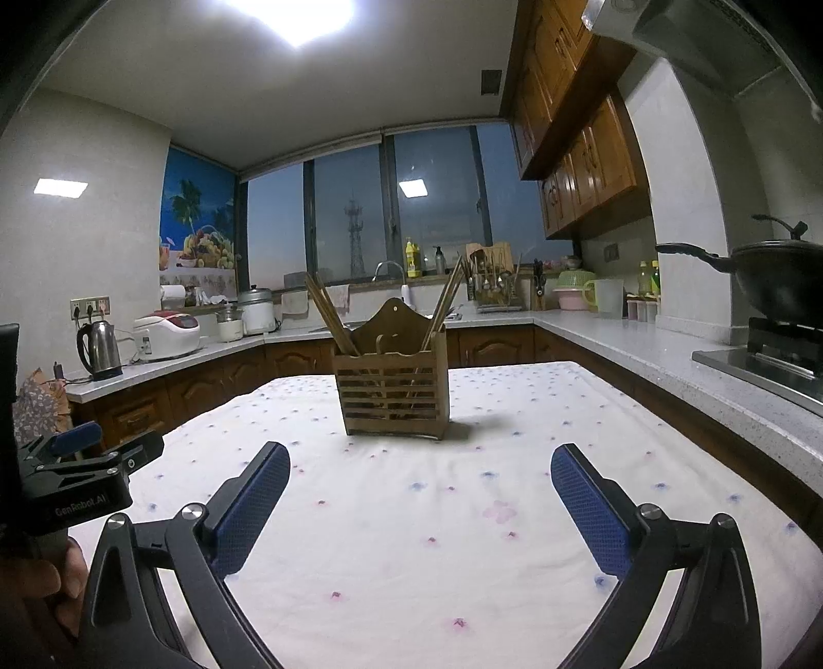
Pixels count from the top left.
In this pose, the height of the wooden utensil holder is 4 inches.
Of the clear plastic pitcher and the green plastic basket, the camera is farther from the green plastic basket.
